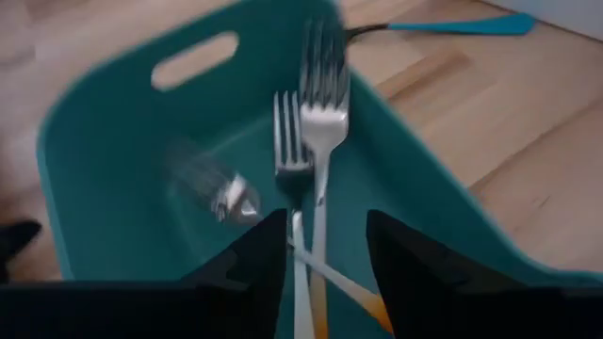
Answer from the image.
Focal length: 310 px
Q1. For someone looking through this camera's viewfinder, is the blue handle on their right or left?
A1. right

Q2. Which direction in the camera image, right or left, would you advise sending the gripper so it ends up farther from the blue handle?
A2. left

